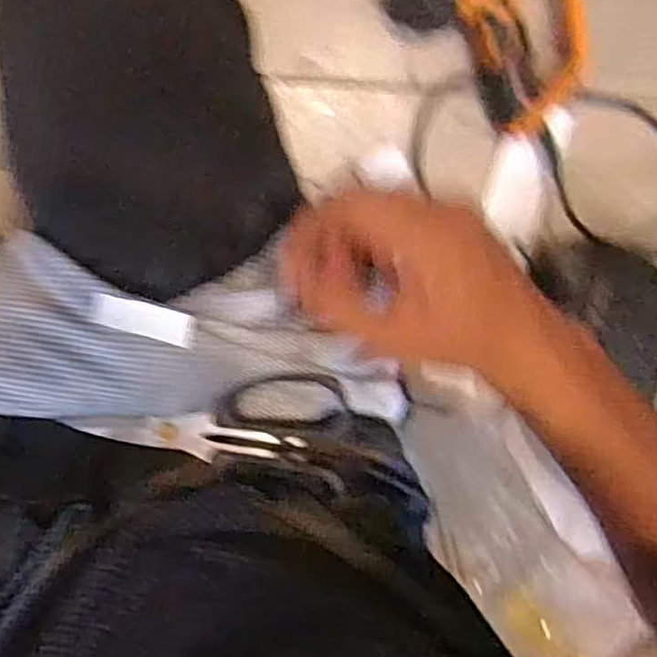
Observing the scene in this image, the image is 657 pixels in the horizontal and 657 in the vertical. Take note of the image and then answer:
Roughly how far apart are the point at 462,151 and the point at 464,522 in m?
0.39

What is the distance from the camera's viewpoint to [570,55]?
0.67 metres

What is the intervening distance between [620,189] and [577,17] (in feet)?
0.63

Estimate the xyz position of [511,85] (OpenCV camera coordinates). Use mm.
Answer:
(170, -229, 668)

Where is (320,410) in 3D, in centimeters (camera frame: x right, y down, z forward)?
(-0.5, 4.6, 40.4)

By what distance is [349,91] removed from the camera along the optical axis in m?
0.68

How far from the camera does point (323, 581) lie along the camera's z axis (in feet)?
1.08

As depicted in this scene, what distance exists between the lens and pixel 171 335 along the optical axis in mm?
383

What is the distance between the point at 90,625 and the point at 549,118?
599mm

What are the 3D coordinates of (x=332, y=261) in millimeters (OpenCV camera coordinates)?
(1, -32, 326)

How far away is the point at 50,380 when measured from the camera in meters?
0.40

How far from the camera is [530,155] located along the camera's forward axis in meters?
0.70

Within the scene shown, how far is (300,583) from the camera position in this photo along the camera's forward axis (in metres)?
0.33

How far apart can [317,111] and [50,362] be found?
0.40m

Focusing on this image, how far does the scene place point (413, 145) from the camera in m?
0.71

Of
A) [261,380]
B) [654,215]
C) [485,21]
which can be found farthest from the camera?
[654,215]

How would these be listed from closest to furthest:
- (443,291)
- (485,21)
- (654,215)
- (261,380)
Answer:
(443,291), (261,380), (485,21), (654,215)

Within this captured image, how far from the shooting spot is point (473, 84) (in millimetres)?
682

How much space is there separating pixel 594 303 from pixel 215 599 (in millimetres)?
462

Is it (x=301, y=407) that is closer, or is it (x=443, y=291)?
(x=443, y=291)

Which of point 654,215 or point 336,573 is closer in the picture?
point 336,573

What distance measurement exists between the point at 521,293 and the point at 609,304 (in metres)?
0.35

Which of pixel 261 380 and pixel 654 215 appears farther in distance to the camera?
pixel 654 215
